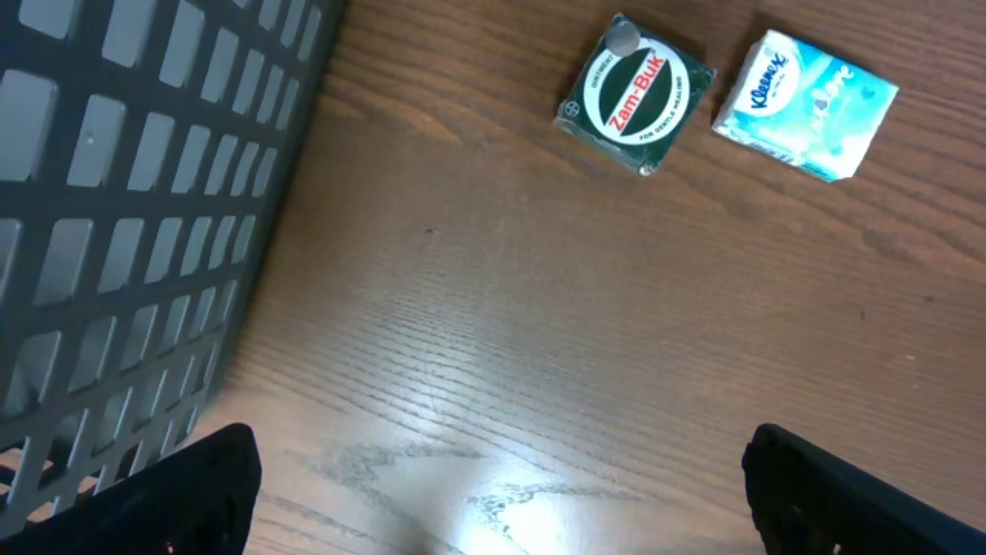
Toward which side of the frame must the Kleenex pack be moved to get to the green Zam-Buk tin at (x=632, y=102)? Say left or right. Answer in JSON.
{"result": "left"}
what vertical direction in the picture gets the gripper away from the Kleenex pack, down or up? Answer in JSON.
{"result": "down"}
